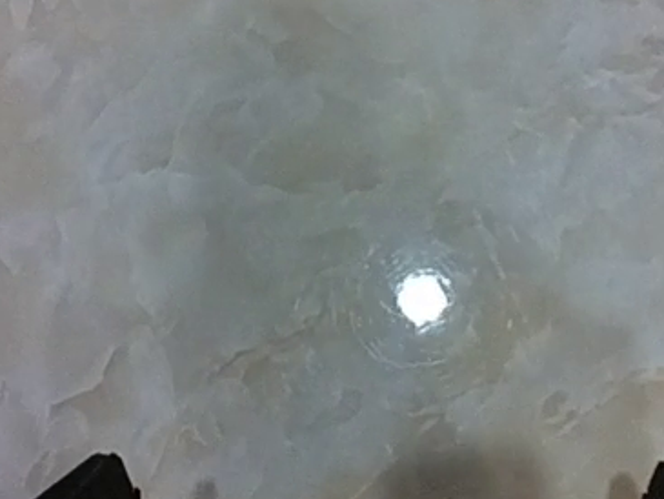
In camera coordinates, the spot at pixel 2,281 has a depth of 16 centimetres.
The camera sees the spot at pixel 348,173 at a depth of 15 centimetres.
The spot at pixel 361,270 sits 15 centimetres from the camera.
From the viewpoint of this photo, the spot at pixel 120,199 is 16 centimetres away.
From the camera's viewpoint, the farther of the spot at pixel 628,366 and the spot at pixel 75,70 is the spot at pixel 75,70.
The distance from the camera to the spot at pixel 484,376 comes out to 14 centimetres.
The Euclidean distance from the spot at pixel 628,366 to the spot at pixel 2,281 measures 17 centimetres.
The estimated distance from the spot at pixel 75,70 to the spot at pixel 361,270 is 11 centimetres.
